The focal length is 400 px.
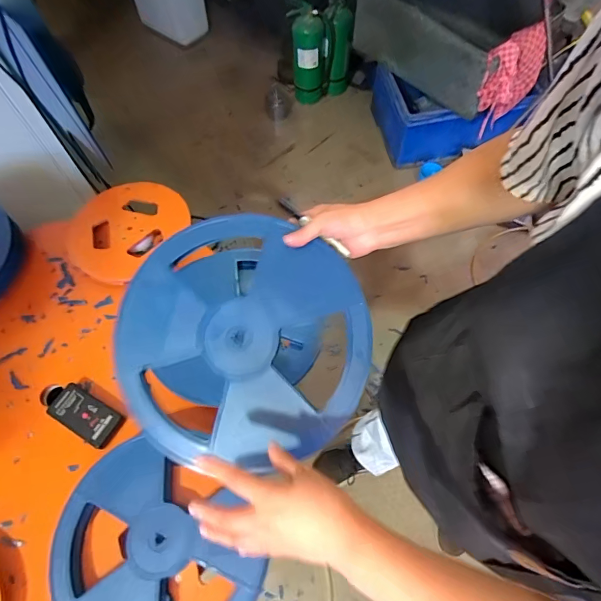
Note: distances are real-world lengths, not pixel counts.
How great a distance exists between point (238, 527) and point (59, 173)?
1121 mm

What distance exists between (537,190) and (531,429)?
22.0 centimetres

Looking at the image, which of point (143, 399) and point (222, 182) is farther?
point (222, 182)

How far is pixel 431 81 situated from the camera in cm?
126.2

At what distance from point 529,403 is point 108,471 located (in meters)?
0.644

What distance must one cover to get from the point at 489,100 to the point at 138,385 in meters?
1.287

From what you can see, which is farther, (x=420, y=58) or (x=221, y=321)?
(x=420, y=58)

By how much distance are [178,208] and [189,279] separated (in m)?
0.490

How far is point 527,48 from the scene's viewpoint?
1.165m

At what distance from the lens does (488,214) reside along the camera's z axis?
0.425 metres

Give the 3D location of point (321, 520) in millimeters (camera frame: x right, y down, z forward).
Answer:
(18, 185, 339)

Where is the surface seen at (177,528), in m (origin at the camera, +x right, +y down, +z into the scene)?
(-0.189, 0.351, 0.621)

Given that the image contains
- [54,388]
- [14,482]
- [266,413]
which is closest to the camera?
[266,413]

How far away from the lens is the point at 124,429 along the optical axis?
2.376 feet

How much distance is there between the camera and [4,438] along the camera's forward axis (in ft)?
2.413

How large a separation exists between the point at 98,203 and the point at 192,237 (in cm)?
53.7

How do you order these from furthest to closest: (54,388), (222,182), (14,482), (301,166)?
(222,182), (301,166), (54,388), (14,482)

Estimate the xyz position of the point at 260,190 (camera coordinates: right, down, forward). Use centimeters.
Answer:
(-15.1, -41.5, 152.0)

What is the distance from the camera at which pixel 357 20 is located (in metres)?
1.289

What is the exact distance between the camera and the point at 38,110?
3.298ft

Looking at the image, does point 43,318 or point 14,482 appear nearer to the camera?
point 14,482

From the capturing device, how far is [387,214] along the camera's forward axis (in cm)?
47.0

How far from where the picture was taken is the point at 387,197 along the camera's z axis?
18.67 inches
